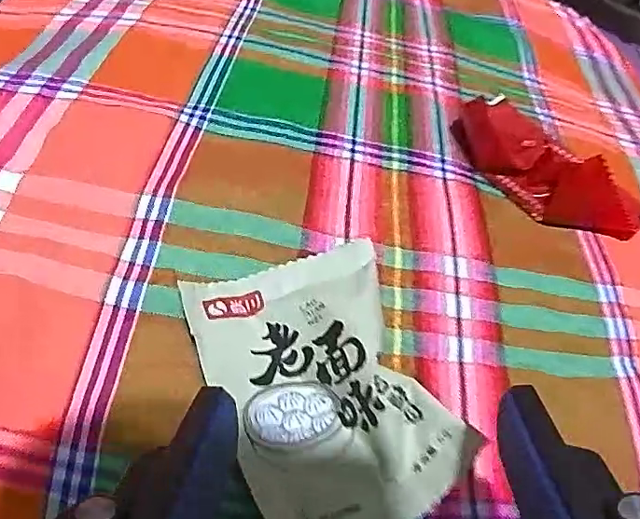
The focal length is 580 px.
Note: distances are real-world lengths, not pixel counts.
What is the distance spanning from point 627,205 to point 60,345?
22.7 cm

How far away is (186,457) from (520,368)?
4.33 inches

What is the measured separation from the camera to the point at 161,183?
181 mm

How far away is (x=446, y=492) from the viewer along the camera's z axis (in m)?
0.129

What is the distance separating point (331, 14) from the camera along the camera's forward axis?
11.45 inches

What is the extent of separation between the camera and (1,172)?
16.8 cm

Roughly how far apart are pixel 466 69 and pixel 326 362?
0.201 meters

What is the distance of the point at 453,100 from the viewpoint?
10.17 inches

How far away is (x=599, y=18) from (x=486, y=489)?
3.678 feet

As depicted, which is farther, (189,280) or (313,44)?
(313,44)

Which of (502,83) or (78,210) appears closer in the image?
(78,210)

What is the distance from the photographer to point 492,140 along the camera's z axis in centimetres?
22.0

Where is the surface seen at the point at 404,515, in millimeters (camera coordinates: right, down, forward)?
(19, 62, 127)

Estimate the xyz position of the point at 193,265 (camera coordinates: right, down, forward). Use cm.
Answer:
(-3.7, 0.2, 16.4)

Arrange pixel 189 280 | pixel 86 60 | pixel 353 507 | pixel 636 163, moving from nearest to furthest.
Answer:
pixel 353 507 → pixel 189 280 → pixel 86 60 → pixel 636 163

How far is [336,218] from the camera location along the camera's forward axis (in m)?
0.189

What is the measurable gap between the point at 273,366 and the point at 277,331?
0.011 m

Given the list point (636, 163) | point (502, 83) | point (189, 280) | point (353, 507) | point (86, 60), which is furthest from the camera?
point (502, 83)

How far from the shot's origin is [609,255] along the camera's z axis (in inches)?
8.12

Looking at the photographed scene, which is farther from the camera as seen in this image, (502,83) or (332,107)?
(502,83)

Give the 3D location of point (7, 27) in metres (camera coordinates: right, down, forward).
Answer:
(-0.149, -0.107, 0.225)

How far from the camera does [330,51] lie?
0.862ft

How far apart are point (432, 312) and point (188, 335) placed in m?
0.073
